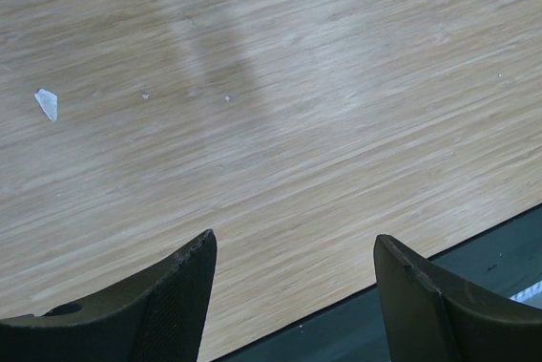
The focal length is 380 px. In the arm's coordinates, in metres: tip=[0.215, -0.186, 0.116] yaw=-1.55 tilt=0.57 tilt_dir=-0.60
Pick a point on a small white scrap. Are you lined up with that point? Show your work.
Small white scrap: at (48, 99)
Where the gripper would land: (241, 157)
Gap right in the image ≈ -0.097 m
Gap up in the image ≈ 0.044 m
Image right, in the arm's axes = (cos(yaw), sin(yaw)) = (cos(-1.55), sin(-1.55)) = (0.021, -1.000)
Image up, in the arm's axes = (-sin(yaw), cos(yaw)) = (1.000, 0.021)
Move = gap right * image right + gap up * image up = -0.097 * (0.021, -1.000) + 0.044 * (1.000, 0.021) = (0.042, 0.098) m
Target = tip + move = (0.215, -0.186) + (0.042, 0.098) = (0.257, -0.088) m
Length of the move = sqrt(0.042^2 + 0.098^2) = 0.107 m
Lined up (within 0.02 m)? 0.107 >= 0.02, so no
